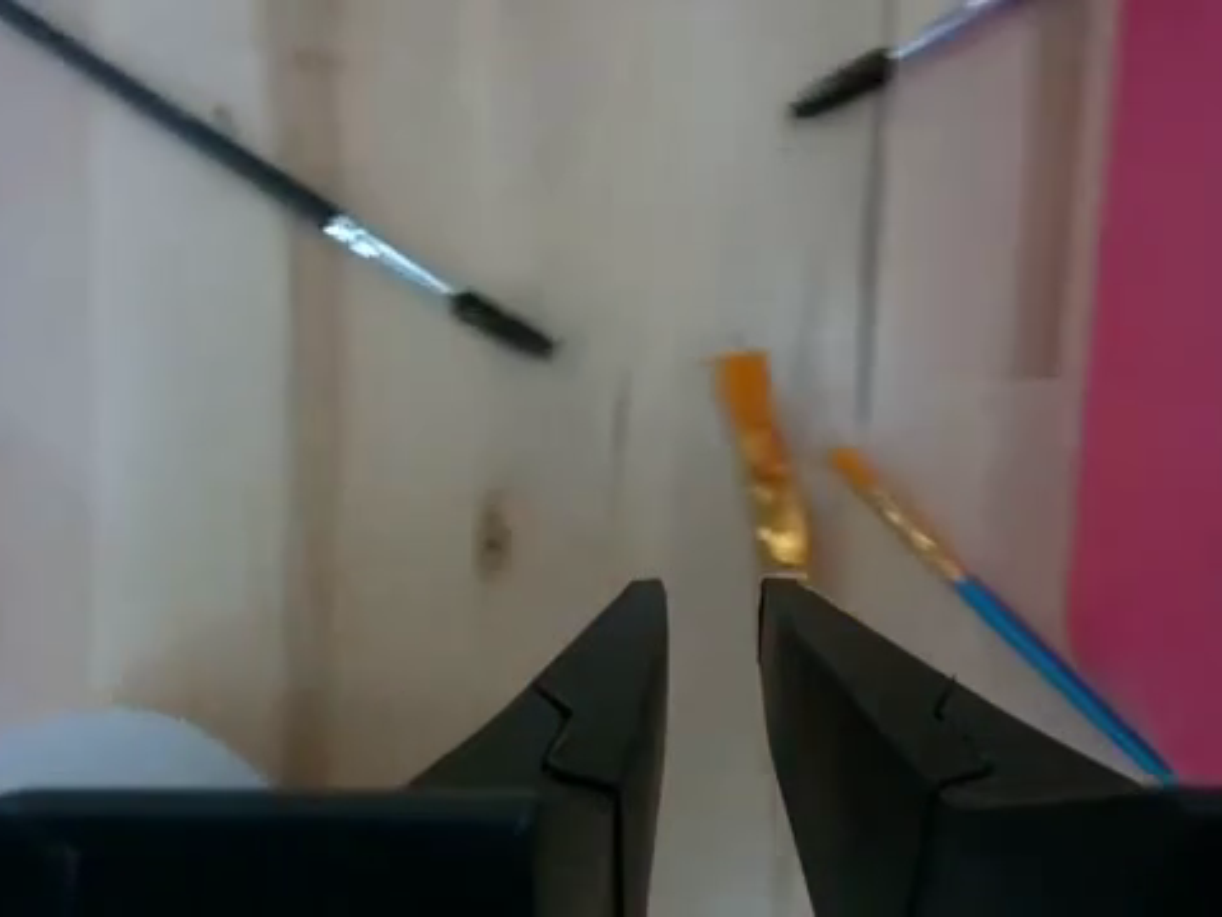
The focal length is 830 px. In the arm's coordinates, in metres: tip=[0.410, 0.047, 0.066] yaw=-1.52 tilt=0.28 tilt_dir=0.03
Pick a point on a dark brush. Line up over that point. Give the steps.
Dark brush: pixel (278, 182)
Going straight down, the gripper lands at: (685, 528)
Error right in the picture ≈ -0.087 m
Error up in the picture ≈ 0.076 m
Picture right, in the arm's axes = (cos(yaw), sin(yaw)) = (cos(-1.52), sin(-1.52)) = (0.051, -0.999)
Picture up, in the arm's axes = (-sin(yaw), cos(yaw)) = (0.999, 0.051)
Move = error right × picture right + error up × picture up = -0.087 × (0.051, -0.999) + 0.076 × (0.999, 0.051) = (0.071, 0.091) m
Goal = tip + move = (0.410, 0.047) + (0.071, 0.091) = (0.481, 0.138) m
Distance to move = √(0.071² + 0.091²) = 0.115 m
Lined up to begin with (within 0.02 m)? 0.115 ≥ 0.02, so no
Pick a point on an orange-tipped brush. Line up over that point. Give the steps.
Orange-tipped brush: pixel (762, 472)
Going straight down, the gripper lands at: (685, 528)
Error right in the picture ≈ 0.017 m
Error up in the picture ≈ 0.013 m
Picture right, in the arm's axes = (cos(yaw), sin(yaw)) = (cos(-1.52), sin(-1.52)) = (0.051, -0.999)
Picture up, in the arm's axes = (-sin(yaw), cos(yaw)) = (0.999, 0.051)
Move = error right × picture right + error up × picture up = 0.017 × (0.051, -0.999) + 0.013 × (0.999, 0.051) = (0.014, -0.016) m
Goal = tip + move = (0.410, 0.047) + (0.014, -0.016) = (0.424, 0.031) m
Distance to move = √(0.014² + (-0.016)²) = 0.021 m
Lined up to begin with (within 0.02 m)? 0.021 ≥ 0.02, so no
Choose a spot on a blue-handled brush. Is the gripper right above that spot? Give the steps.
Blue-handled brush: pixel (996, 617)
Going straight down, the gripper lands at: (685, 528)
Error right in the picture ≈ 0.071 m
Error up in the picture ≈ -0.020 m
Picture right, in the arm's axes = (cos(yaw), sin(yaw)) = (cos(-1.52), sin(-1.52)) = (0.051, -0.999)
Picture up, in the arm's axes = (-sin(yaw), cos(yaw)) = (0.999, 0.051)
Move = error right × picture right + error up × picture up = 0.071 × (0.051, -0.999) + (-0.020) × (0.999, 0.051) = (-0.016, -0.072) m
Goal = tip + move = (0.410, 0.047) + (-0.016, -0.072) = (0.394, -0.025) m
Distance to move = √((-0.016)² + (-0.072)²) = 0.074 m
Lined up (within 0.02 m)? 0.074 ≥ 0.02, so no
